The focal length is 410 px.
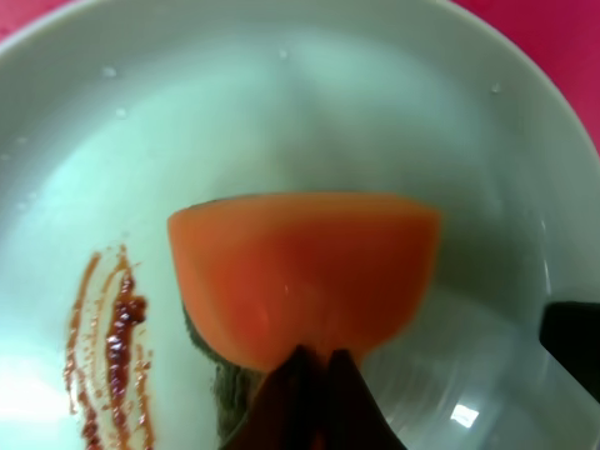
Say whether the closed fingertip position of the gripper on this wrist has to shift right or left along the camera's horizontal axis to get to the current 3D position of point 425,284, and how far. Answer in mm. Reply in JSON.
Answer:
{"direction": "right", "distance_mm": 33}

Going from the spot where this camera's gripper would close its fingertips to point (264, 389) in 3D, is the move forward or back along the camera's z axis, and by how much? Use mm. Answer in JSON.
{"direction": "back", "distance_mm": 22}

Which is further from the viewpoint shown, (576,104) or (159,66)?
(576,104)

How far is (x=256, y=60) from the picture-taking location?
0.309ft

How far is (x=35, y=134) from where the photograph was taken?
3.44 inches

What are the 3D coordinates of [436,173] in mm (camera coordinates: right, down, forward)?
(38, -14, 110)

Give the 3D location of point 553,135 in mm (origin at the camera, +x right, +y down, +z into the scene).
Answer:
(68, -24, 106)

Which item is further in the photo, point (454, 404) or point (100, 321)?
point (454, 404)

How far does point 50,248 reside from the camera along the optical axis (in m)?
0.09

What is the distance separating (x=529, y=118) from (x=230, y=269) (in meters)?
0.09

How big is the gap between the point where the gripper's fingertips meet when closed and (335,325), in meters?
0.01

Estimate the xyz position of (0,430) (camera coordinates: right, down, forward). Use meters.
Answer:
(-0.069, 0.048, 0.096)

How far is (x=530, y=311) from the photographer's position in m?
0.12

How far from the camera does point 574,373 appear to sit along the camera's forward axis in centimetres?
11.2

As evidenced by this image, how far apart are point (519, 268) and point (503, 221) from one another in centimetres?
1.6

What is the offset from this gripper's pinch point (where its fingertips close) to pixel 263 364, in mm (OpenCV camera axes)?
(-12, -1, 1)

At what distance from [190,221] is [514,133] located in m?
0.09

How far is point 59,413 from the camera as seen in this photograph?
0.324 feet

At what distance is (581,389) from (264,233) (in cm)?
10.9

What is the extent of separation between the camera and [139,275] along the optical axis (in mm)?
99

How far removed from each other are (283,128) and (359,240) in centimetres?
3.5

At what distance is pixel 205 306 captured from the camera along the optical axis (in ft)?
0.33

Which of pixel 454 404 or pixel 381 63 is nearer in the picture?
pixel 381 63

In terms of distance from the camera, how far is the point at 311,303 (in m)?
0.10

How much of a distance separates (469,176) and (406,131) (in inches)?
0.91
